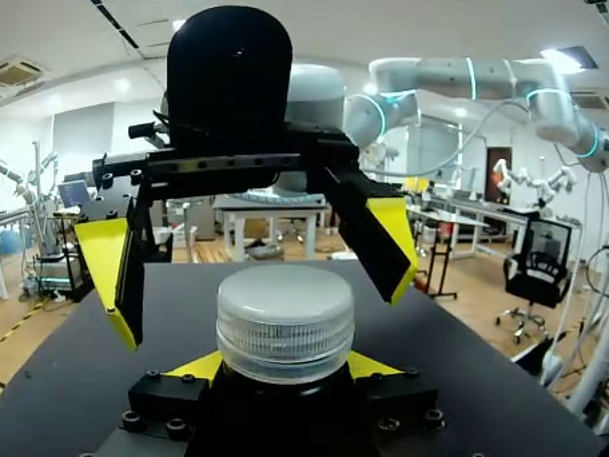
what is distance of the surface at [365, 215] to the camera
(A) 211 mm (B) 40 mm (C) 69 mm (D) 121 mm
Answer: (D) 121 mm
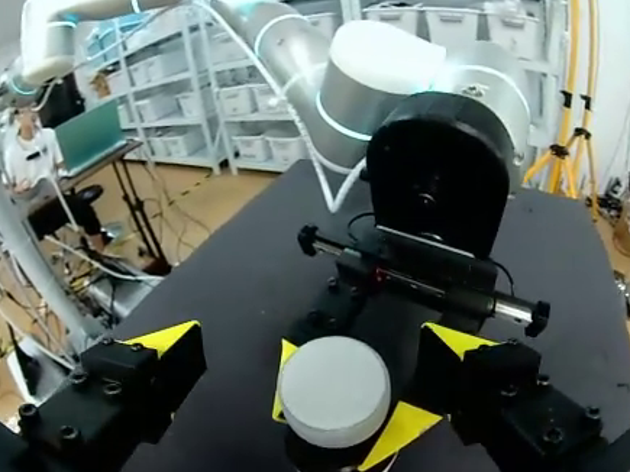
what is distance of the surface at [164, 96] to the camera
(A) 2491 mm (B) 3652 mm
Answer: (A) 2491 mm
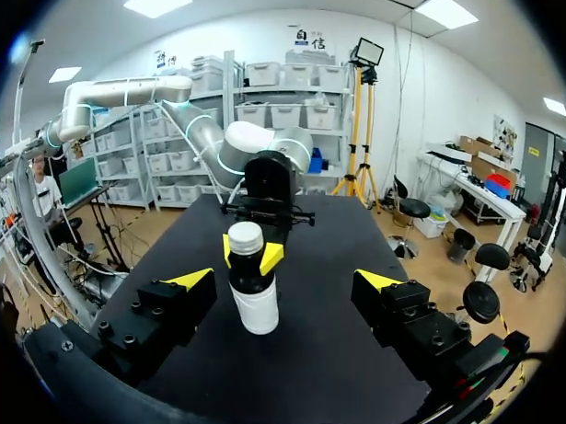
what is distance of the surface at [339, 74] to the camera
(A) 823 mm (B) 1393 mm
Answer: (B) 1393 mm
